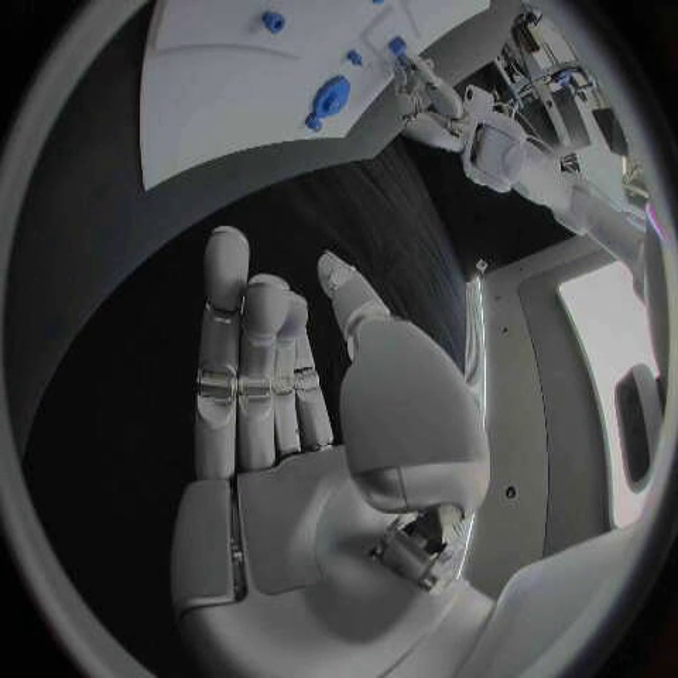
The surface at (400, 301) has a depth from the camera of 44 in.
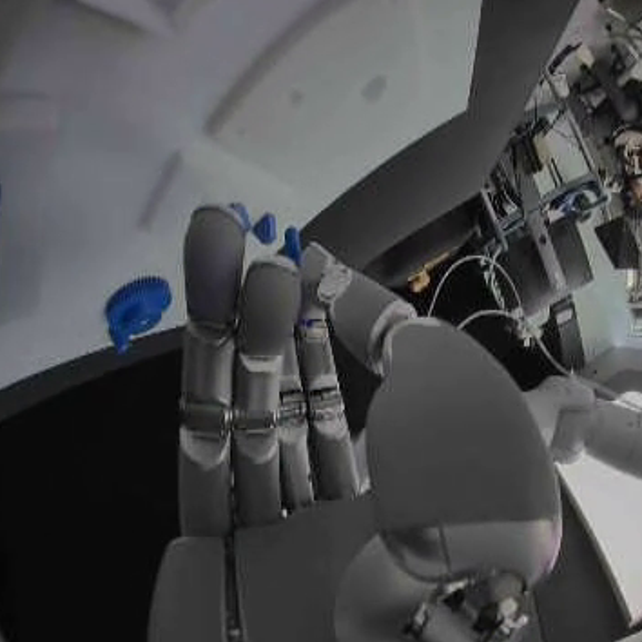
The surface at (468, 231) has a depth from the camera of 45 in.
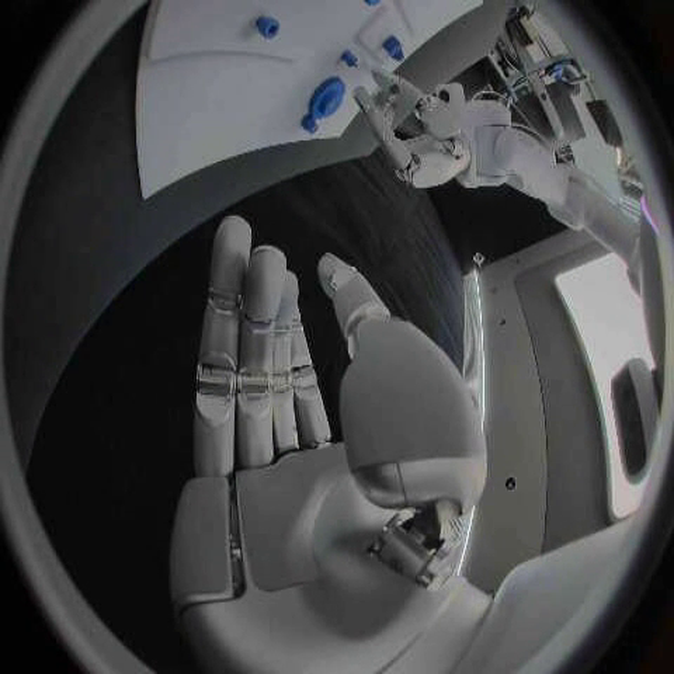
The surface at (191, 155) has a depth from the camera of 5 in.
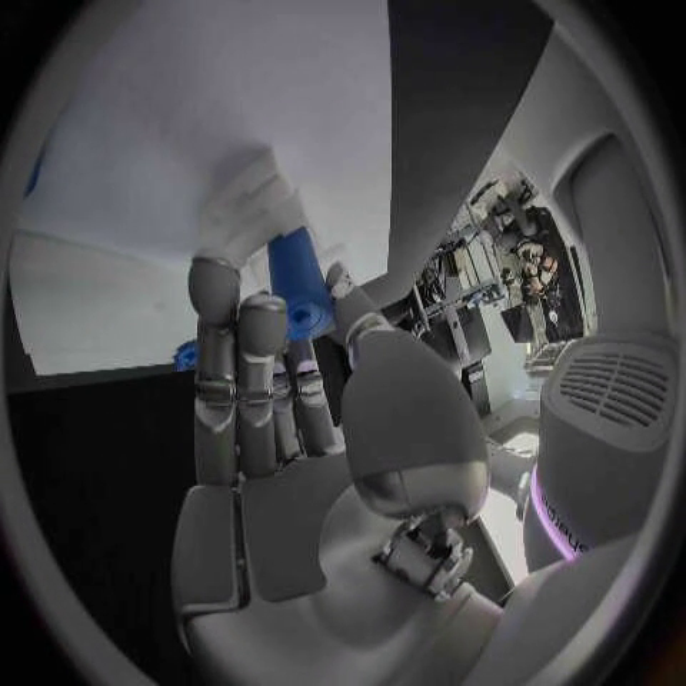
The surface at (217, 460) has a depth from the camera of 3 in.
